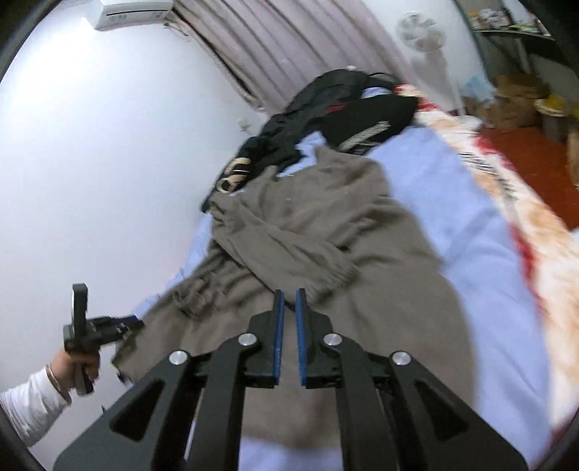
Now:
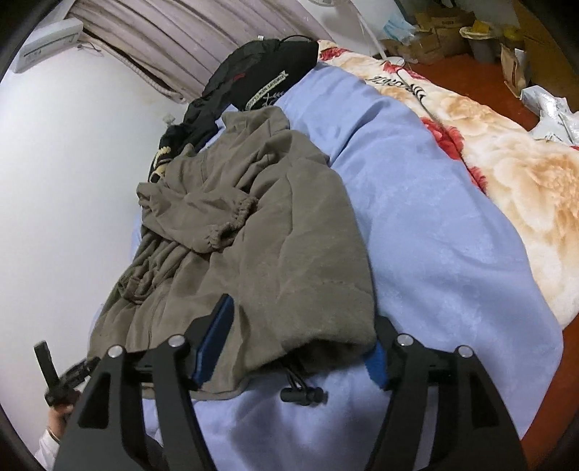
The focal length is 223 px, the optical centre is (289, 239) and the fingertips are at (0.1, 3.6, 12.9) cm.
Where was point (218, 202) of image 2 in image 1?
[317, 256]
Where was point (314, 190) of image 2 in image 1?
[430, 295]
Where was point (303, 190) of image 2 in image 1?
[419, 288]
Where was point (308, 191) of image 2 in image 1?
[424, 293]
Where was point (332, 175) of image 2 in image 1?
[450, 288]
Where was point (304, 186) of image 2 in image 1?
[419, 285]
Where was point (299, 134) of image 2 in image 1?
[410, 215]
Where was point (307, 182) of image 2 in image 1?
[422, 281]
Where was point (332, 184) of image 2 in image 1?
[450, 298]
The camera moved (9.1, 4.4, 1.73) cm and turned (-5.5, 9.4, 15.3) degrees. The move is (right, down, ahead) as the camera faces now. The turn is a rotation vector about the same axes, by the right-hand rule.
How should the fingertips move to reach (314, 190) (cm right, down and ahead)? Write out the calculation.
In image 1: (430, 295)
Lens distortion: too large to triangulate
Depth by eye ≈ 16.2 cm
Right of the camera = (x - centre x) * depth / focal length = (314 - 289) * 16.2 / 223 = 1.8 cm
Down from the camera = (y - centre y) * depth / focal length = (190 - 239) * 16.2 / 223 = -3.6 cm
From the fingertips = (right, down, depth) - fingertips = (1.8, -3.6, 16.2) - (0.1, 3.6, 12.9) = (1.7, -7.2, 3.3) cm
Is that point where the fingertips would close? no
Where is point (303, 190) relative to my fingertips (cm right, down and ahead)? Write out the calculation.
In image 1: (419, 288)
Lens distortion: too large to triangulate
Depth by eye ≈ 16.9 cm
Right of the camera = (x - centre x) * depth / focal length = (303 - 289) * 16.9 / 223 = 1.1 cm
Down from the camera = (y - centre y) * depth / focal length = (190 - 239) * 16.9 / 223 = -3.7 cm
From the fingertips = (right, down, depth) - fingertips = (1.1, -3.7, 16.9) - (0.1, 3.6, 12.9) = (1.0, -7.3, 4.0) cm
Is that point where the fingertips would close? no
